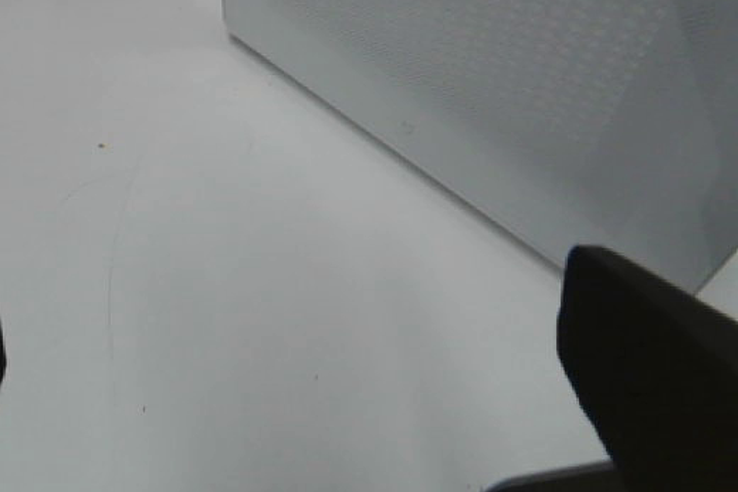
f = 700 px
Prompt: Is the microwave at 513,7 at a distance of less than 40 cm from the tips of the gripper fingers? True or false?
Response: true

